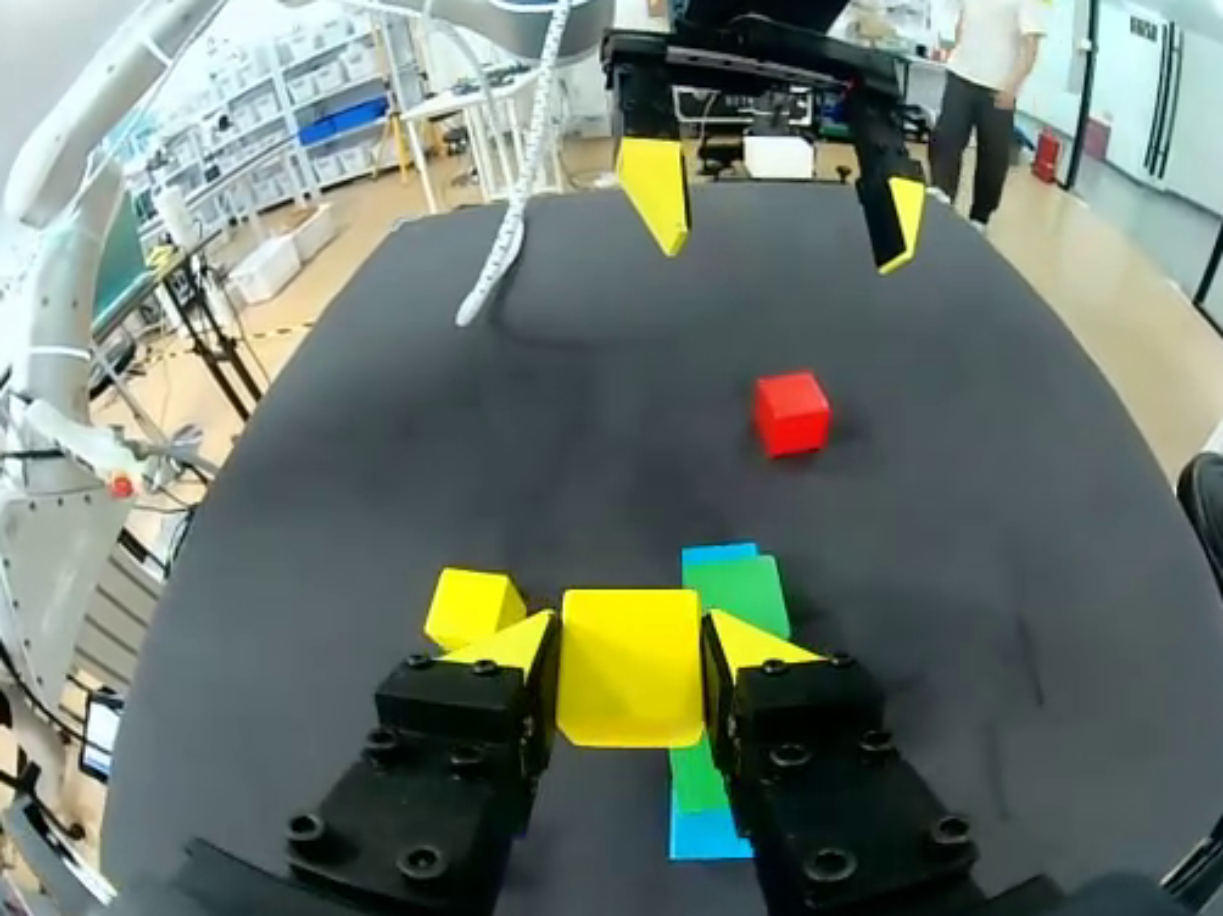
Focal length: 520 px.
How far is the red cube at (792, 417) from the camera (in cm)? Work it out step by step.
Actual size ~ 3.9 cm
Opposite edges: (786, 377), (798, 451)
Size in pixels = sqrt((798 - 786)**2 + (451 - 377)**2) = 75 px
Distance = focal length * actual size / size in pixels = 520 * 3.9 / 75 = 27.0 cm
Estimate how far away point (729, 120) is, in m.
2.98
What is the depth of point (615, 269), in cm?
41.0
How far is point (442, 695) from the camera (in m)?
0.07
